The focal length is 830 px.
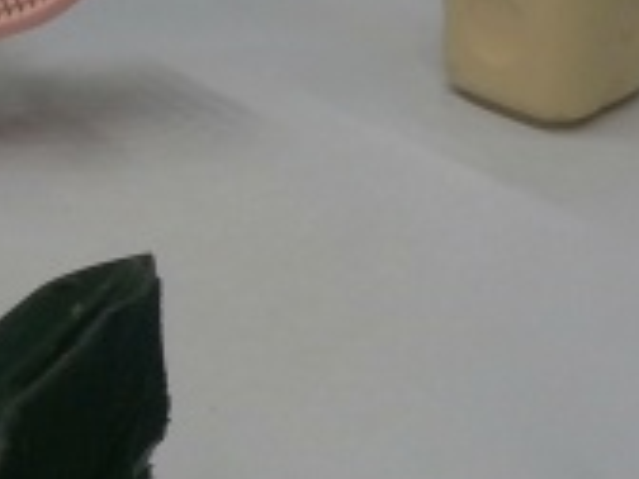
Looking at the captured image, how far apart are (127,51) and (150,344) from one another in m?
0.393

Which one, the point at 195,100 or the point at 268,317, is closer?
the point at 268,317

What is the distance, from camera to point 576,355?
23.4cm

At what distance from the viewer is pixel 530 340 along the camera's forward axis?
0.794ft

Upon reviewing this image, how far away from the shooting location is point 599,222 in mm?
291

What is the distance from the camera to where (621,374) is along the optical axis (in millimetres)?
226

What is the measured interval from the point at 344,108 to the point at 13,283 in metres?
0.167

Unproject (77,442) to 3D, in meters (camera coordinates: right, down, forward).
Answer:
(-0.021, 0.018, 0.077)

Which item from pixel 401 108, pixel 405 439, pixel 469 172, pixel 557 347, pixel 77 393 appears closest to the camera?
pixel 77 393

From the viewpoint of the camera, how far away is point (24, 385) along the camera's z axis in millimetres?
71

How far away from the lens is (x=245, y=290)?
0.274 m

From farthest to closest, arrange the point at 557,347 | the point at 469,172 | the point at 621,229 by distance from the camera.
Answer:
the point at 469,172 → the point at 621,229 → the point at 557,347

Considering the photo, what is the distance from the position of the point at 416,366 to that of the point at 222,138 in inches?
6.55

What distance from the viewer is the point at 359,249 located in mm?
288

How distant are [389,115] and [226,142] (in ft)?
0.241

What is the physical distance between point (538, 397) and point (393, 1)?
338mm

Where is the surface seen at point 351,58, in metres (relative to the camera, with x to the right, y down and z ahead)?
(0.018, -0.094, 0.434)

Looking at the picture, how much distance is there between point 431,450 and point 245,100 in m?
0.230

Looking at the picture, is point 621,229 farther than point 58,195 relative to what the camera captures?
No

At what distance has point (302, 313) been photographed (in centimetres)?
26.1

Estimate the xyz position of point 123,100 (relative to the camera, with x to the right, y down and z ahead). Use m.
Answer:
(-0.090, -0.065, 0.403)

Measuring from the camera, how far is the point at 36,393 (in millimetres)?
71
